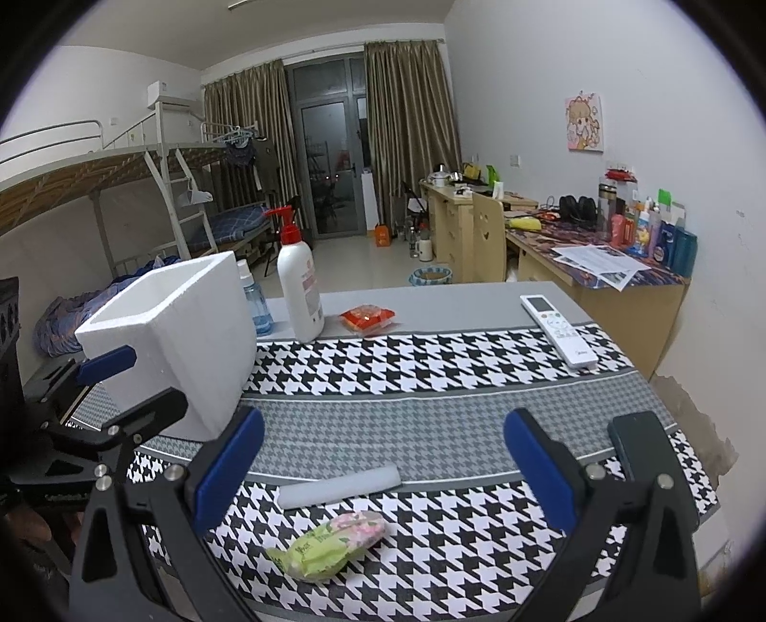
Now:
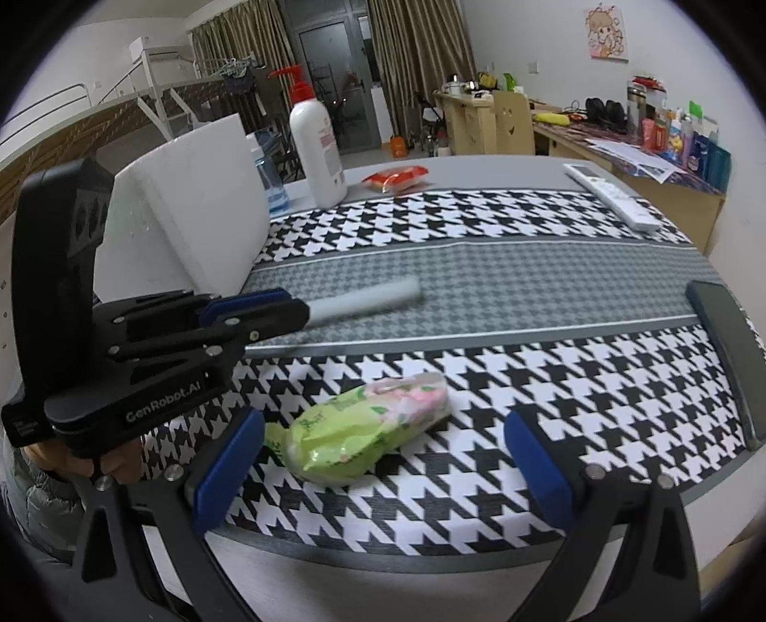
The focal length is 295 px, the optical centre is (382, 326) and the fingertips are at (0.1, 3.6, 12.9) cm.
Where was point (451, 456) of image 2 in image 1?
[381, 564]
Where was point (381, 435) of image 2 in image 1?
[347, 554]
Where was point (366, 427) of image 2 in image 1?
[338, 550]
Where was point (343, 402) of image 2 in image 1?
[320, 536]
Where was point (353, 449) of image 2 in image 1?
[332, 563]
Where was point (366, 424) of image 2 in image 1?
[338, 549]
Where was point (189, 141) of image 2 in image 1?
[194, 289]
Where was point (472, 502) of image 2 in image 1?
[393, 592]
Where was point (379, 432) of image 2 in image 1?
[346, 553]
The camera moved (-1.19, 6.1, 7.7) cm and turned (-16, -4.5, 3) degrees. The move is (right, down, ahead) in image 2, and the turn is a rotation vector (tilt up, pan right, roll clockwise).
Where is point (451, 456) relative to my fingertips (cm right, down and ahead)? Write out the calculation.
In image 1: (381, 564)
Lens distortion: too large to triangulate
Depth ~ 13.1 cm
Right of the camera ~ 3.4 cm
Down from the camera ~ 6.3 cm
From the fingertips = (right, down, depth) - fingertips = (3.4, 6.3, 13.1) - (0.1, 3.6, 12.9) = (3.3, 2.7, 0.2) cm
If I closed now, would that point be between the fingertips? no
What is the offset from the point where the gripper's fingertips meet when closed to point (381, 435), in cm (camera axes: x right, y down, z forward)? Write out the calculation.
In image 1: (347, 554)
Lens distortion: too large to triangulate
Depth ~ 11.4 cm
Right of the camera ~ -0.1 cm
Down from the camera ~ 4.4 cm
From the fingertips = (right, down, depth) - fingertips = (-0.1, 4.4, 11.4) - (0.1, 3.6, 12.9) = (-0.2, 0.8, -1.5) cm
If I closed now, would that point be between the fingertips? yes
